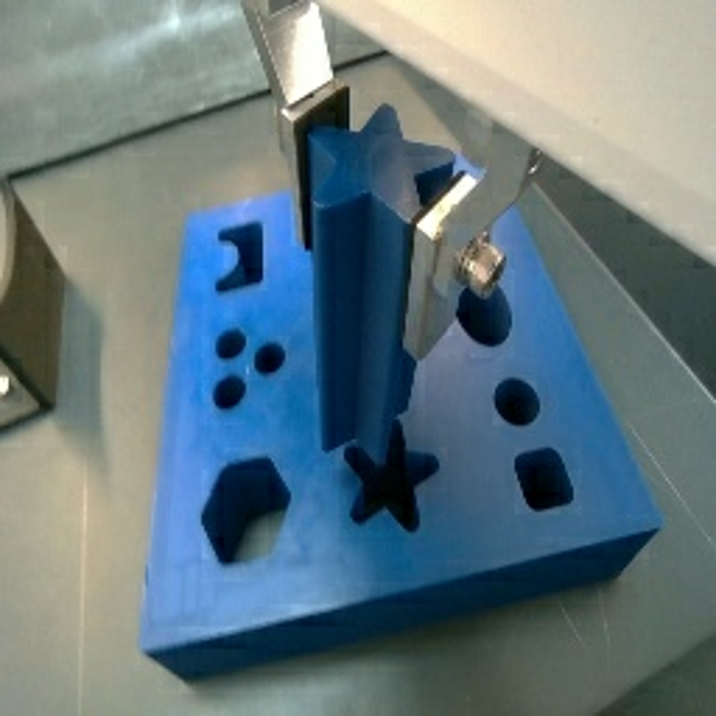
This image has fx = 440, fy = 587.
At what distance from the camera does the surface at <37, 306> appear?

32.5 cm

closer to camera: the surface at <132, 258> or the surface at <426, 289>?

The surface at <426, 289>

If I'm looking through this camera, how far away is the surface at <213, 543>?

21.0 cm

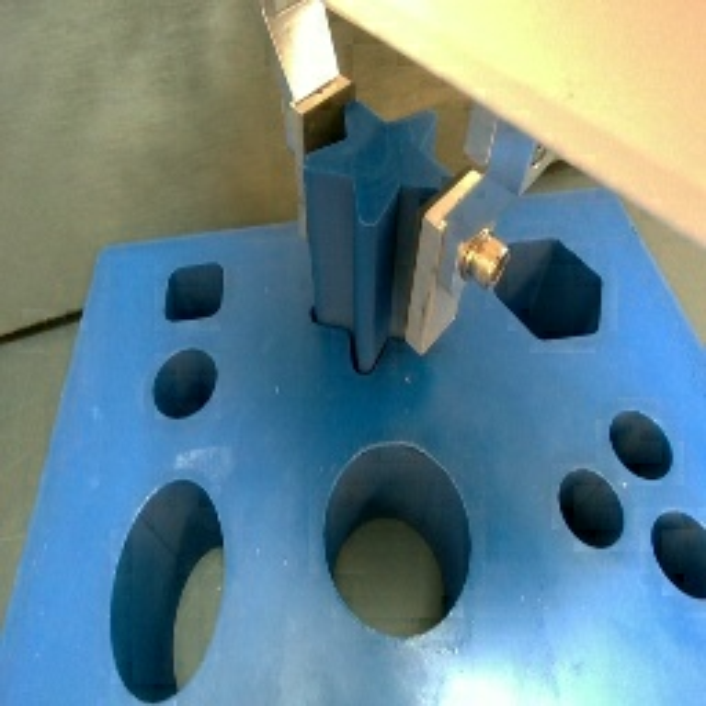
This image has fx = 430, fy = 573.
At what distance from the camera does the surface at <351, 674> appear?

10.8 cm

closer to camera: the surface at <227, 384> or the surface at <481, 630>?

The surface at <481, 630>

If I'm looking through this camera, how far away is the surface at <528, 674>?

10.8 cm

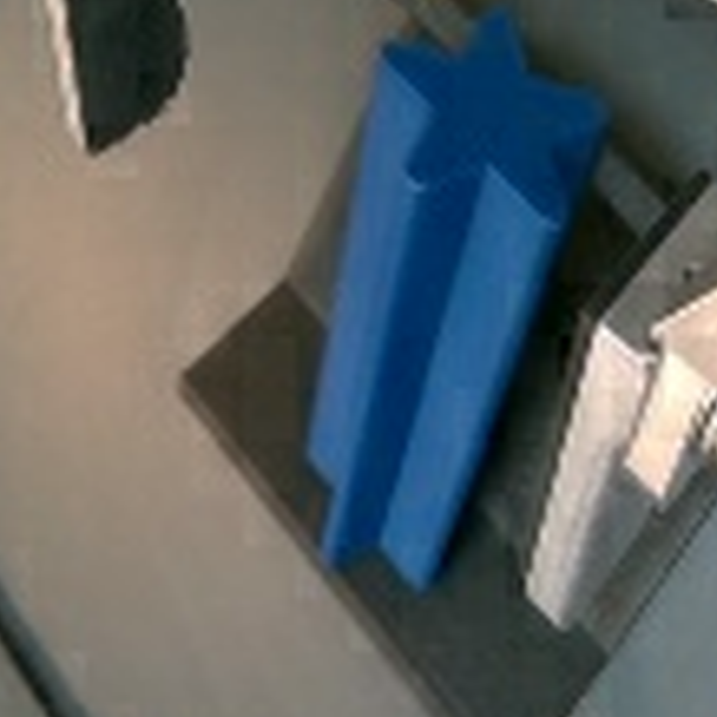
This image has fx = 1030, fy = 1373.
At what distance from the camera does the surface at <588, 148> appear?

19.8 cm

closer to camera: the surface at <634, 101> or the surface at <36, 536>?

The surface at <634, 101>

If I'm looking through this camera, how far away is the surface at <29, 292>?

35.3 cm

